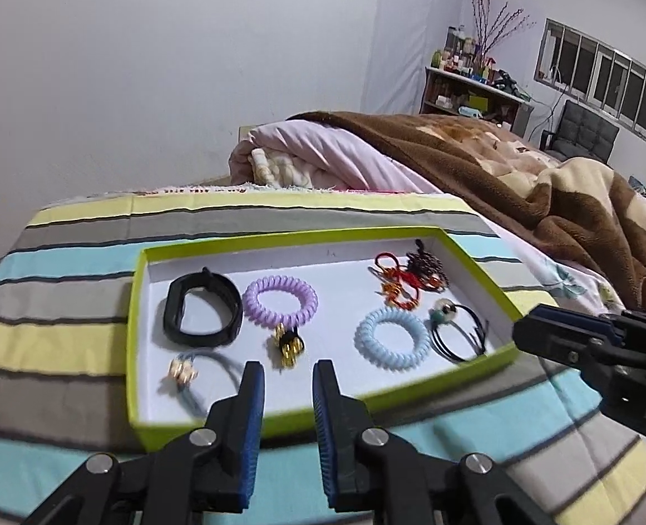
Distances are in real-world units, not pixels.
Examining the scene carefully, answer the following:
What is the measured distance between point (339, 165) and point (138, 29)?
0.872 meters

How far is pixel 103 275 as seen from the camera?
0.245m

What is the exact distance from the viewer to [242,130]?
52.46 inches

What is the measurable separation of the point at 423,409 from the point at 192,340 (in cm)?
15.5

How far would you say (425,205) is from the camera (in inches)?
17.20

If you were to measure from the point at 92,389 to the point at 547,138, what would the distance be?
2.569 meters

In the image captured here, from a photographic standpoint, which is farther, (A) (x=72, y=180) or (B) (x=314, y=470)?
(A) (x=72, y=180)

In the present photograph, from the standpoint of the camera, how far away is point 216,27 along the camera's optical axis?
986 millimetres

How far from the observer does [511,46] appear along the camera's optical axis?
1.847m

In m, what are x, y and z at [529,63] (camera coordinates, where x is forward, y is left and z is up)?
(1.822, -1.523, 1.437)

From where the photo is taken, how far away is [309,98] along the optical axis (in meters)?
1.499

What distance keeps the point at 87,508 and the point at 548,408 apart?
0.288m

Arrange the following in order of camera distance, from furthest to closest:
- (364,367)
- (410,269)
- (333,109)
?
1. (333,109)
2. (410,269)
3. (364,367)

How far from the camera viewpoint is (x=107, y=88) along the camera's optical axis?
33.17 inches

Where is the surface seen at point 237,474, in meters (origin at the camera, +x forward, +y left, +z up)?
(0.065, 0.018, -0.048)

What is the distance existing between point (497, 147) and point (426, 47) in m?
1.341

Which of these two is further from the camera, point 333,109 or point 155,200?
point 333,109

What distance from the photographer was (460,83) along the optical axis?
2.094 metres

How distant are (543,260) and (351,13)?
60.01 inches

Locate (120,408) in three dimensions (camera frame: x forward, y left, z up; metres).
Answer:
(0.161, 0.117, -0.085)

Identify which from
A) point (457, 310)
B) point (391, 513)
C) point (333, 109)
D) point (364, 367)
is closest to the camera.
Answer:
point (391, 513)

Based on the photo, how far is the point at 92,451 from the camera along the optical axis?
0.134 metres

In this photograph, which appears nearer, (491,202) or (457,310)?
(457,310)
